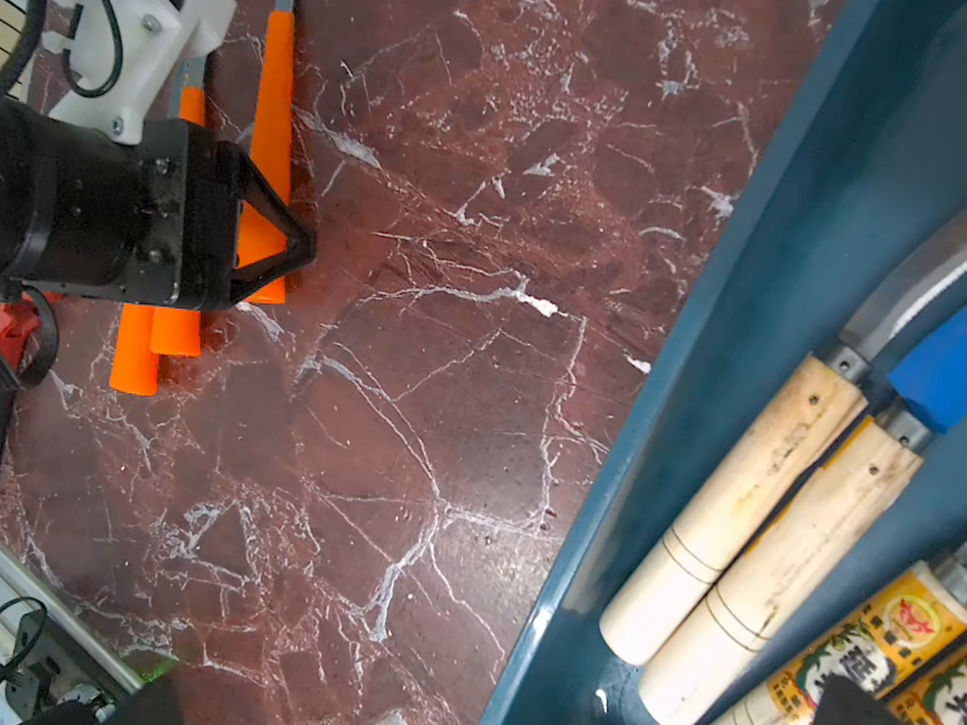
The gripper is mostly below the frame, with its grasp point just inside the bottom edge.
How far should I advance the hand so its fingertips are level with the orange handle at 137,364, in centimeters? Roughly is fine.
Roughly 26 centimeters
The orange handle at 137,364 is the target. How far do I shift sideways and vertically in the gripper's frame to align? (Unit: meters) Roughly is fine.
0.21 meters to the left, then 0.08 meters down
